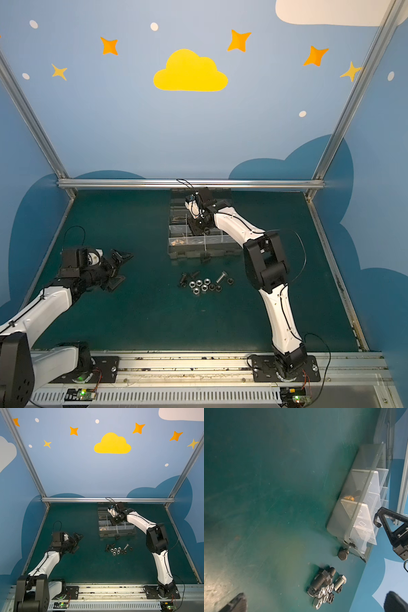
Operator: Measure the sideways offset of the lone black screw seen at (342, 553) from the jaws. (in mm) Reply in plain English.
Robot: Roughly 67 mm right for the lone black screw seen at (342, 553).
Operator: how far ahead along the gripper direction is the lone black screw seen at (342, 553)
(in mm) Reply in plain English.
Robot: 208 mm.
